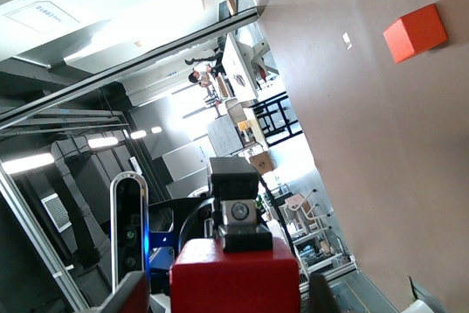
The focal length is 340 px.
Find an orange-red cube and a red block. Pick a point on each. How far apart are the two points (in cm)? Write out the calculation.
Orange-red cube: at (415, 31), depth: about 42.5 cm
Red block: at (235, 303), depth: about 16.1 cm
Offset across the image: about 31.8 cm
Depth offset = 42.5 - 16.1 = 26.4 cm
Straight-line distance = sqrt(offset across the image^2 + depth offset^2) = sqrt(31.8^2 + 26.4^2) = 41.3 cm
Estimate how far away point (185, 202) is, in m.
0.394
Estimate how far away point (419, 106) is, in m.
0.543
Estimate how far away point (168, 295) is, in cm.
39.6
